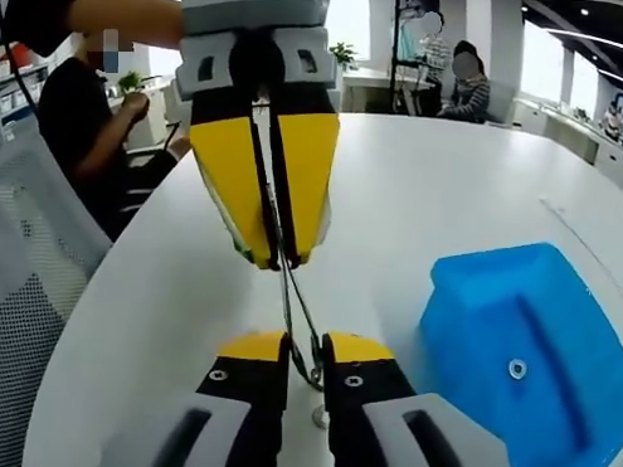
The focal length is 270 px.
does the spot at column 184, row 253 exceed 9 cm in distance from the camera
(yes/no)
Yes.

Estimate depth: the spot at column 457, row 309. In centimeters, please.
11.3 cm from the camera.

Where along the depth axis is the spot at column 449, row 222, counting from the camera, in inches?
10.2 in.

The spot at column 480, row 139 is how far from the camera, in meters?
It's about 0.523 m away.

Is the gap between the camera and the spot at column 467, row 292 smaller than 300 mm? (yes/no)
Yes.

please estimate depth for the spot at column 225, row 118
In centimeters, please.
Roughly 7.7 cm.

